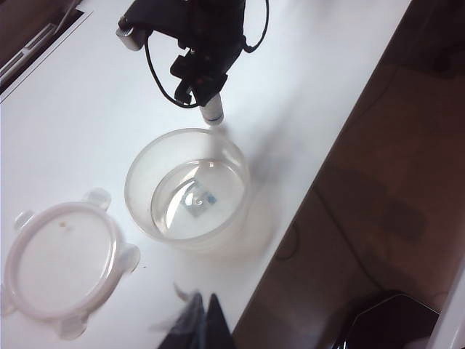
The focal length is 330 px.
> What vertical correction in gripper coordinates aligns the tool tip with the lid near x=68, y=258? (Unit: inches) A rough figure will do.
Down by 9 inches.
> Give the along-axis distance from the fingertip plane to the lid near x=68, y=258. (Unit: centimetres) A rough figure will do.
28 centimetres.
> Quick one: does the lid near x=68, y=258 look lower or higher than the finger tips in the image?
Higher.
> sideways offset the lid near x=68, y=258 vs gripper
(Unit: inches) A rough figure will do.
Left by 9 inches.
